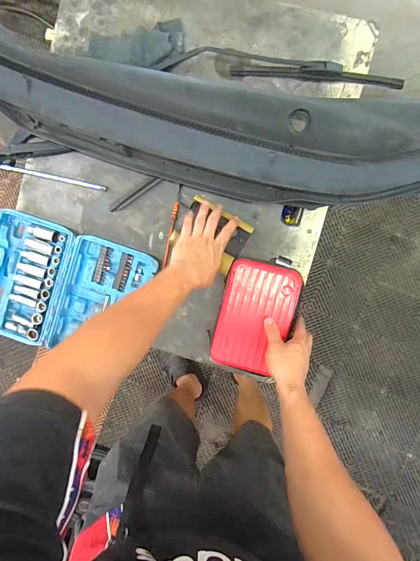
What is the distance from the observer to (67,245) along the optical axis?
2.196 feet

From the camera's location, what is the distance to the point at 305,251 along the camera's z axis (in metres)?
0.648

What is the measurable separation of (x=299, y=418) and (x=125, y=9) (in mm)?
874

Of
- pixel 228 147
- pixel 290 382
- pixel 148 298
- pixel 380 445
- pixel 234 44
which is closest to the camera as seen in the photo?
pixel 148 298

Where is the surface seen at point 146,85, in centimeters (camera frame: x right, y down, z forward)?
(-12.8, -39.5, 61.8)

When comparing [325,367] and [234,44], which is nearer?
[234,44]

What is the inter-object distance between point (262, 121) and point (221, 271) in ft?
1.012

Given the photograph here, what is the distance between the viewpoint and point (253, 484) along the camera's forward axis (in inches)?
22.76

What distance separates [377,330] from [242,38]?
112.3 centimetres

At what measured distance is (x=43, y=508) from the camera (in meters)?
0.215

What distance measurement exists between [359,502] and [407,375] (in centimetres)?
108.7

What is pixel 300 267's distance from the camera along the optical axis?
0.651 m

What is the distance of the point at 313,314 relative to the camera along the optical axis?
127.9cm

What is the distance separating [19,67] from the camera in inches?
26.44

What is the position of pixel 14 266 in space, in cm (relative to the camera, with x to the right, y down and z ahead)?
(-43.8, -3.1, 68.4)

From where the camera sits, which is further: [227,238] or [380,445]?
[380,445]

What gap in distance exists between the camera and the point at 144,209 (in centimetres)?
68.0

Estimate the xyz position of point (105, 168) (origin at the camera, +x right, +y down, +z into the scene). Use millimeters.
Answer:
(-236, -252, 686)

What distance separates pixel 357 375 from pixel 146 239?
1.068 meters

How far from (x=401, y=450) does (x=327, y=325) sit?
1.961 feet

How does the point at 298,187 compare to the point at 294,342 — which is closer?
the point at 294,342

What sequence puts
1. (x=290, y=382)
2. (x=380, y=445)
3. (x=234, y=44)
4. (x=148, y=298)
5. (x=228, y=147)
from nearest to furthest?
1. (x=148, y=298)
2. (x=290, y=382)
3. (x=228, y=147)
4. (x=234, y=44)
5. (x=380, y=445)

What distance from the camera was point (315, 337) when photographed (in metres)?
1.288
